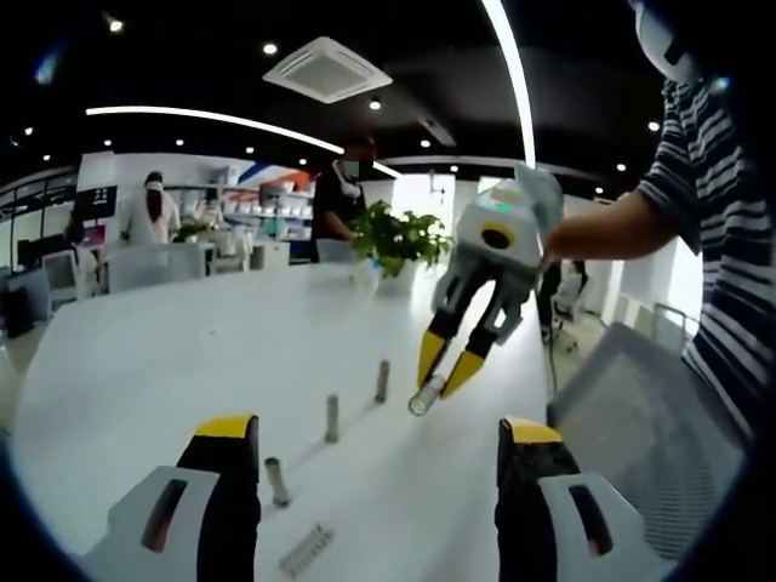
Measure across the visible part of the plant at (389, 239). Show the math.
Real size ≈ 34.2 cm
Endpoints: (354, 230), (441, 254)
Apparent size = √((441 - 354)² + (254 - 230)²) = 90 px
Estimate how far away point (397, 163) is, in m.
4.873
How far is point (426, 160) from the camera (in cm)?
455.4
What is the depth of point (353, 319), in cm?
62.1
